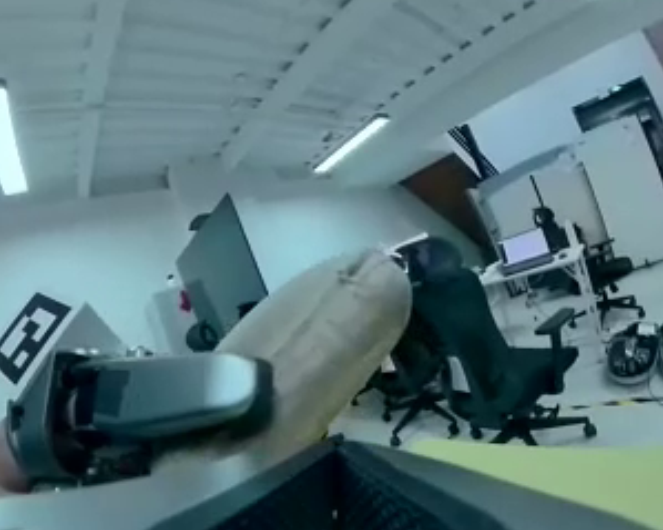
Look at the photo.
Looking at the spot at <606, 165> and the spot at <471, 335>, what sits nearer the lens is the spot at <471, 335>.
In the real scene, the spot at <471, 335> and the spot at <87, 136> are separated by 2.89 metres, point to point.
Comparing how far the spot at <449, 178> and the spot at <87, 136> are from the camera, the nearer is the spot at <87, 136>.
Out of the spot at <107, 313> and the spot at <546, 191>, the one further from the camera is the spot at <546, 191>.
